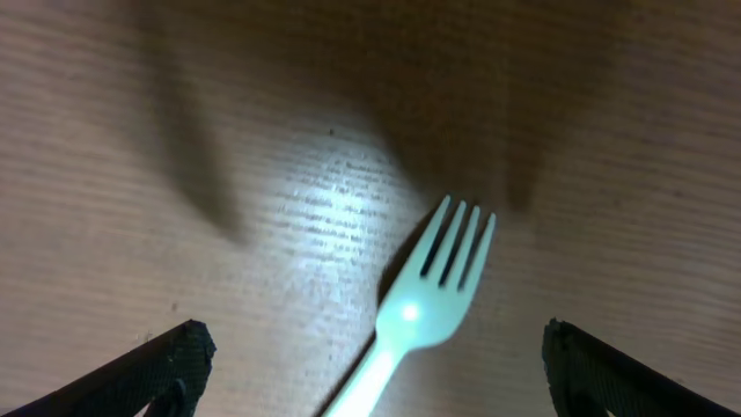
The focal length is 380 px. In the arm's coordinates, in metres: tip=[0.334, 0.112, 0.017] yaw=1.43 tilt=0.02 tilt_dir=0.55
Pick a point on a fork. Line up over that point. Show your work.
Fork: at (428, 299)
Where the gripper would land: (370, 272)
Offset right in the image ≈ 0.017 m
Offset up in the image ≈ -0.001 m
Image right, in the arm's axes = (cos(yaw), sin(yaw)) = (cos(1.43), sin(1.43)) = (0.140, 0.990)
Image up, in the arm's axes = (-sin(yaw), cos(yaw)) = (-0.990, 0.140)
Move = offset right × image right + offset up × image up = 0.017 × (0.140, 0.990) + (-0.001) × (-0.990, 0.140) = (0.003, 0.017) m
Target = tip + move = (0.334, 0.112) + (0.003, 0.017) = (0.337, 0.129) m
Length of the move = √(0.003² + 0.017²) = 0.017 m
Already lined up (within 0.02 m)? 0.017 < 0.02, so yes
